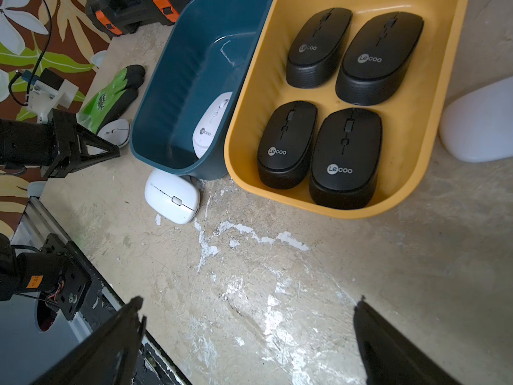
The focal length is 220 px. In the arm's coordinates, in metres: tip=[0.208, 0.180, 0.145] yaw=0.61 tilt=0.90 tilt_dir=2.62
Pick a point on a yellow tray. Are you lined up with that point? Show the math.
Yellow tray: pixel (256, 83)
Going straight down, the gripper lands at: (311, 291)
Offset right in the image ≈ -0.027 m
Offset up in the image ≈ 0.197 m
Image right, in the arm's axes = (cos(yaw), sin(yaw)) = (cos(0.61), sin(0.61)) = (0.820, 0.573)
Image up, in the arm's axes = (-sin(yaw), cos(yaw)) = (-0.573, 0.820)
Move = offset right * image right + offset up * image up = -0.027 * (0.820, 0.573) + 0.197 * (-0.573, 0.820) = (-0.135, 0.146) m
Target = tip + move = (0.208, 0.180) + (-0.135, 0.146) = (0.073, 0.326) m
Length of the move = sqrt((-0.135)^2 + 0.146^2) = 0.199 m
Lined up (within 0.02 m)? 0.199 >= 0.02, so no
